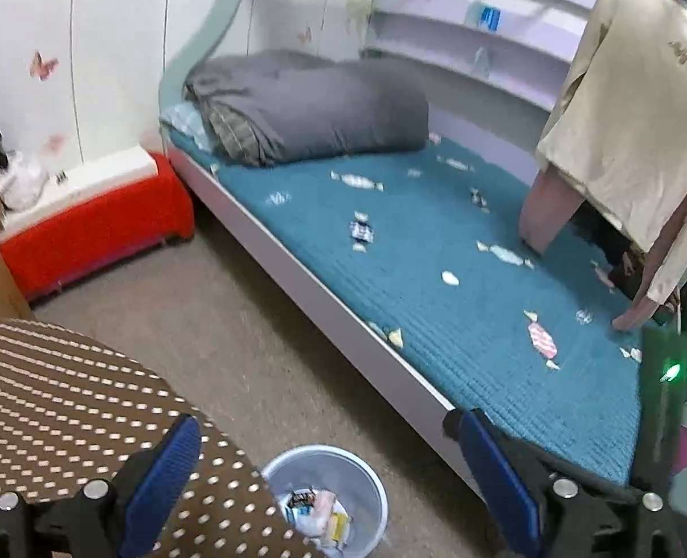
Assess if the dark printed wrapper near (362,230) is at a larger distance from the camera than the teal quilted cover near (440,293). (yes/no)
yes
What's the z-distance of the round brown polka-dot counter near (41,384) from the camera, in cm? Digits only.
17.5
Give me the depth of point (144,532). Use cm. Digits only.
5.8
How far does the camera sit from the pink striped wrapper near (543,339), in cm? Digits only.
67.8
